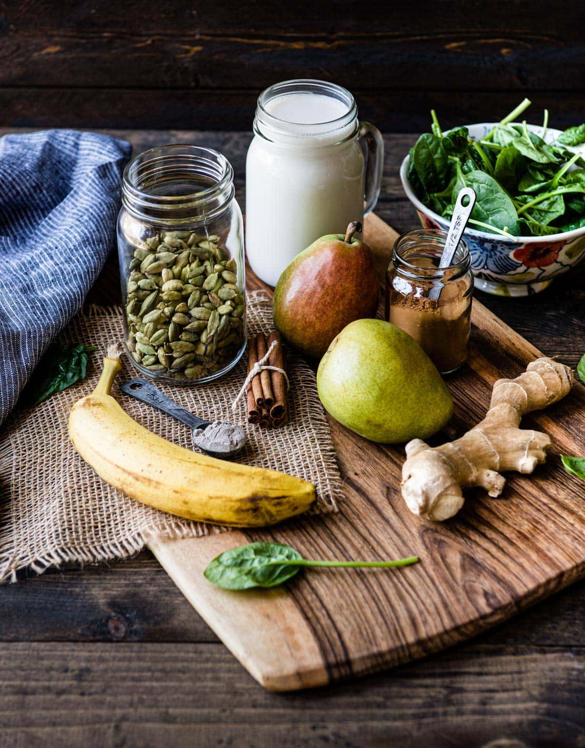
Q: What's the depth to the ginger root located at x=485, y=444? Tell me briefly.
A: Estimated at 64.5 centimetres.
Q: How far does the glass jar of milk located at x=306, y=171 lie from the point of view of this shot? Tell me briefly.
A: Close to 73.0 centimetres.
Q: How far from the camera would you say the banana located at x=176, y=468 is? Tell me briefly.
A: Depth: 62.1 centimetres.
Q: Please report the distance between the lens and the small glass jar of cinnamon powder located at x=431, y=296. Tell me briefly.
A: Roughly 69.3 centimetres.
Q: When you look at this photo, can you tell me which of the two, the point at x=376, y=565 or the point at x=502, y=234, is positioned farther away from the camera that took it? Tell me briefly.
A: The point at x=502, y=234, by depth.
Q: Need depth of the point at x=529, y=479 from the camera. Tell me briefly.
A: Depth: 65.0 centimetres.
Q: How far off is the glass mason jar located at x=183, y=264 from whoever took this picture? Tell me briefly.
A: It's roughly 69.0 centimetres from the lens.
